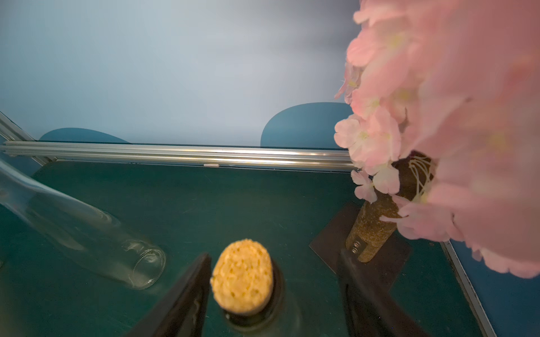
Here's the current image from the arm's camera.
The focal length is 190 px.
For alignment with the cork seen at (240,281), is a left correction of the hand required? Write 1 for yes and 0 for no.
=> 1
